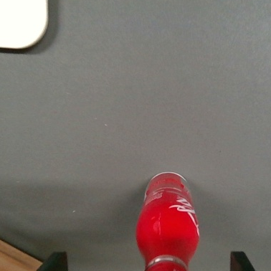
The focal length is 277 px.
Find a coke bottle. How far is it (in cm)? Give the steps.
Location: (167, 242)
Edges: (138, 248), (199, 241)
Size in the image = √((199 − 138)² + (248 − 241)²) = 61 px
Real size ≈ 4.1 cm
Distance = focal length × real size ÷ size in the image = 277 × 4.1 ÷ 61 = 18.6 cm
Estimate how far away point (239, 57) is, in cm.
29.9
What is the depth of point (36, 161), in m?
0.319
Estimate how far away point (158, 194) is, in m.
0.223
